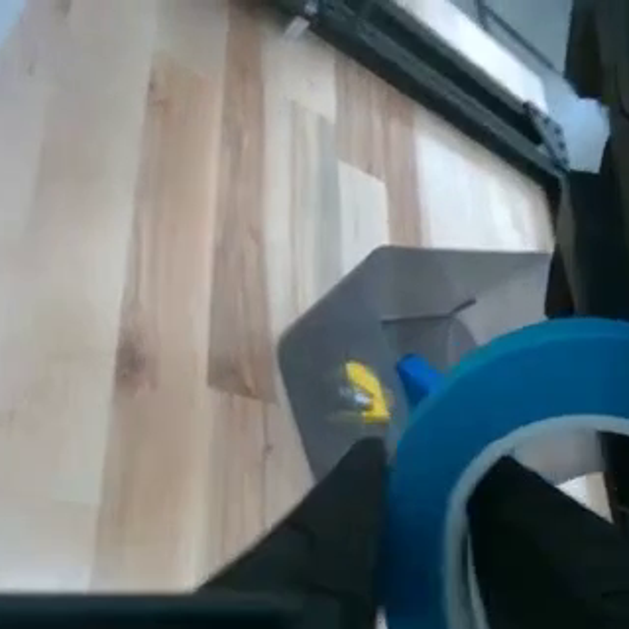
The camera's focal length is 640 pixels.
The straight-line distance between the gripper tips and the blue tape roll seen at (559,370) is 3 cm.
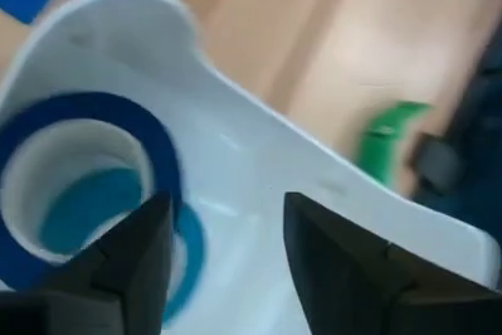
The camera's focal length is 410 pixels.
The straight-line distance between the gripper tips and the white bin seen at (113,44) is 8 cm.
